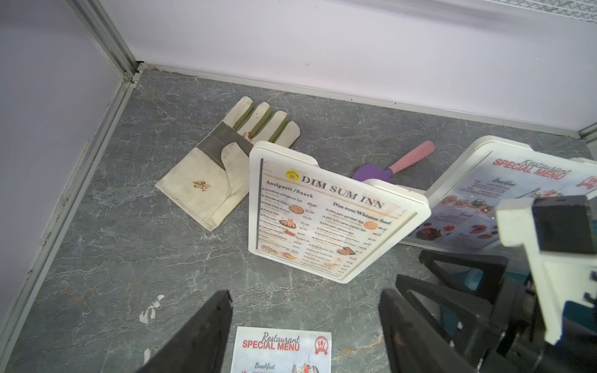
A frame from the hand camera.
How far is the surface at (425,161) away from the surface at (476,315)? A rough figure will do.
36 centimeters
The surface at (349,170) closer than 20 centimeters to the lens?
no
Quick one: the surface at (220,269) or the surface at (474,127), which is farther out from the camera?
the surface at (474,127)
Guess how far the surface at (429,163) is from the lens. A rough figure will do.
46 centimeters
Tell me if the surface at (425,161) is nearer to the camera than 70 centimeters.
yes
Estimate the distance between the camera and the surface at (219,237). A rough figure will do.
35 centimeters
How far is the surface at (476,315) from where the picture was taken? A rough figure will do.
16 centimeters
